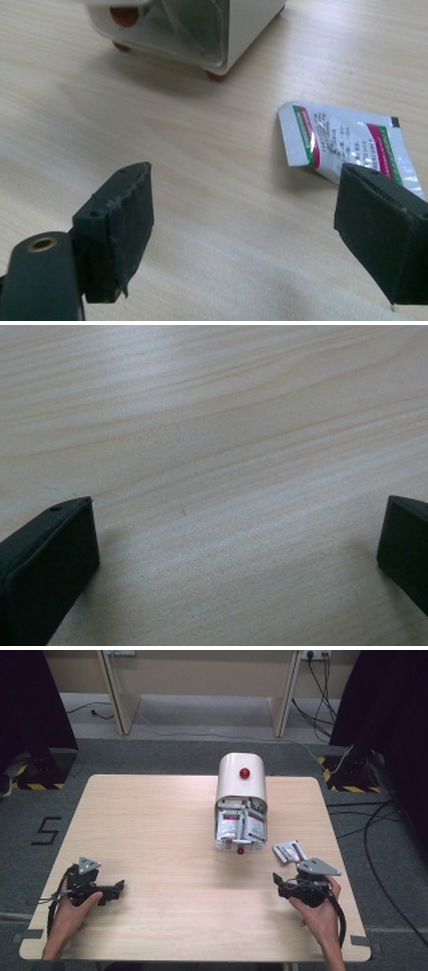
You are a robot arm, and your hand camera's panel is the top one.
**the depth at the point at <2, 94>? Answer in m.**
It's roughly 0.219 meters from the lens.

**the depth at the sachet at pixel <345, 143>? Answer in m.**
It's roughly 0.171 meters from the lens.

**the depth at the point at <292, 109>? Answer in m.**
It's roughly 0.186 meters from the lens.

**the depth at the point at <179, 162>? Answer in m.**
It's roughly 0.177 meters from the lens.

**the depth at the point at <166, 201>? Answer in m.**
It's roughly 0.161 meters from the lens.

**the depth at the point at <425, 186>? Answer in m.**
It's roughly 0.164 meters from the lens.

